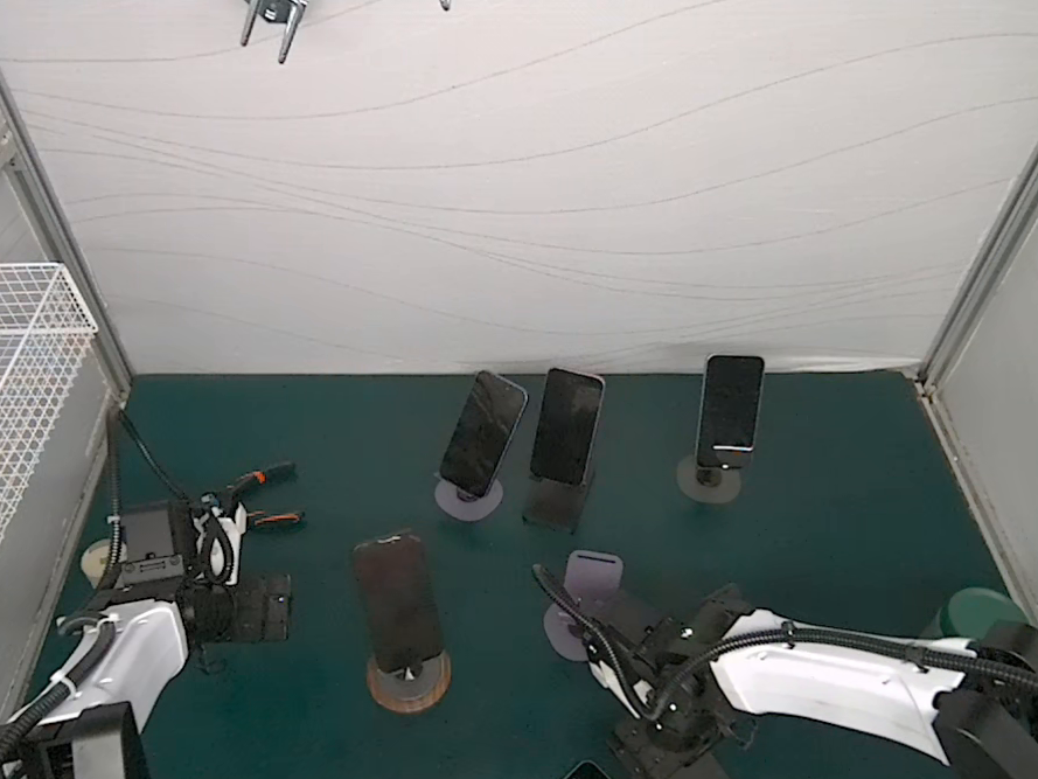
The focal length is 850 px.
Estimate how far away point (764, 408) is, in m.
1.048
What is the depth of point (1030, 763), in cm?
46.5
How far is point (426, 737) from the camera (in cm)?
91.6
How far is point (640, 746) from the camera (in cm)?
79.5
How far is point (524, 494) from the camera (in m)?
1.105
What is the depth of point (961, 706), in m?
0.479
